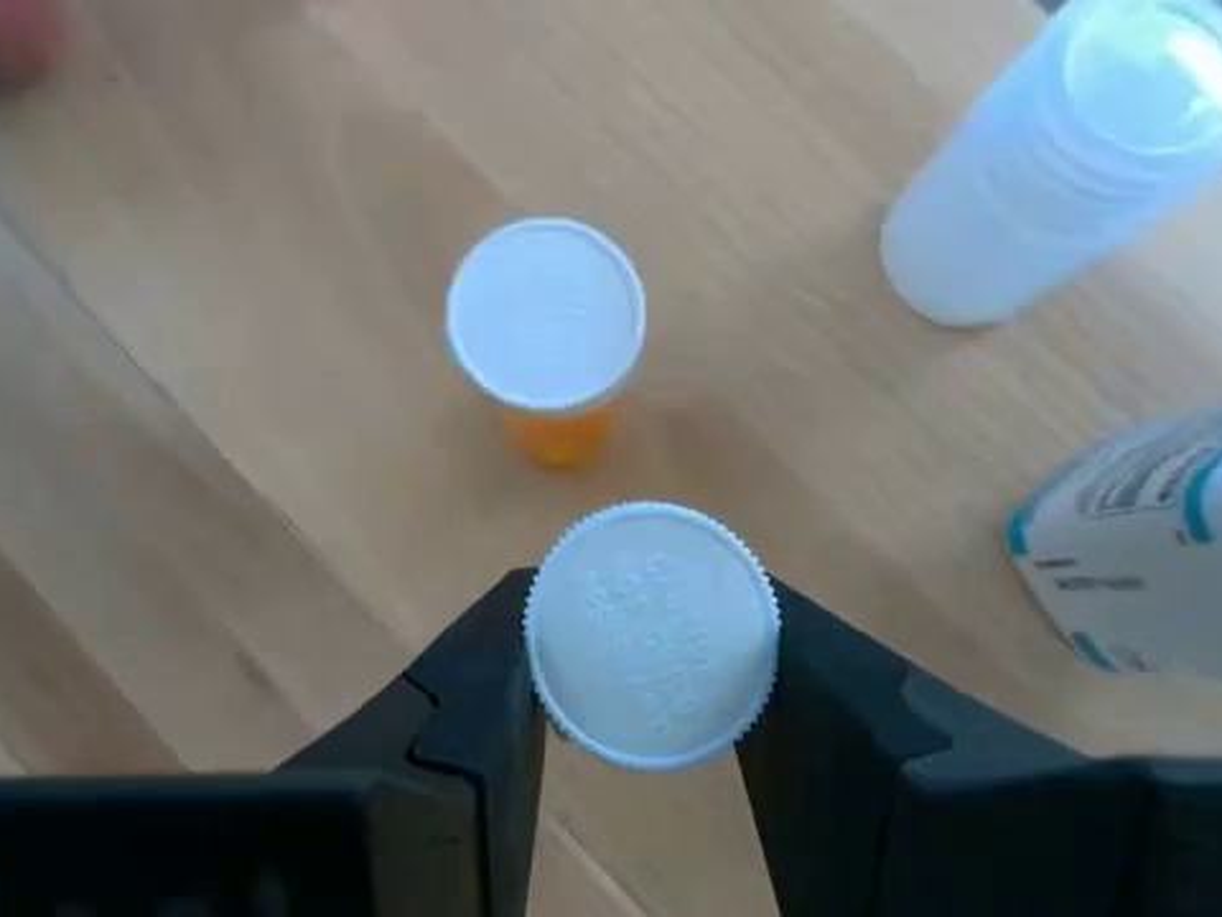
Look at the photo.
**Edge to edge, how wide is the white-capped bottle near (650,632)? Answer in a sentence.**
I'd estimate 1.0 inches.

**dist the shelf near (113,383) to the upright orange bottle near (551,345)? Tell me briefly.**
Estimated: 10.9 inches.

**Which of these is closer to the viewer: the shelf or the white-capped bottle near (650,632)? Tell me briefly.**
Should be the white-capped bottle.

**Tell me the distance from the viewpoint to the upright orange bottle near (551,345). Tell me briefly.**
4.2 inches, roughly.

